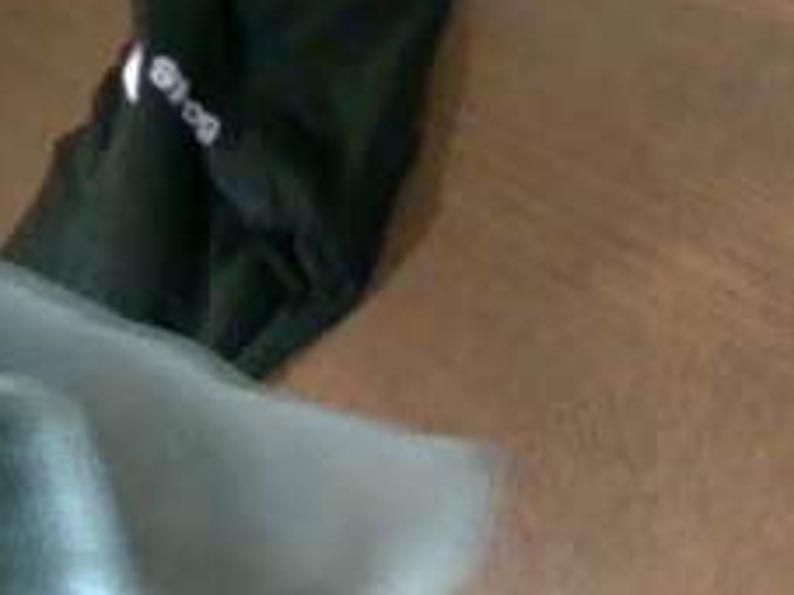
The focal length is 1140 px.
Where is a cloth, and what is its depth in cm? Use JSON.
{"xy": [204, 222], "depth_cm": 46.0}
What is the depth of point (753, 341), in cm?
33.1
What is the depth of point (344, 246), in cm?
42.9
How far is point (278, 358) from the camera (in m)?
0.45
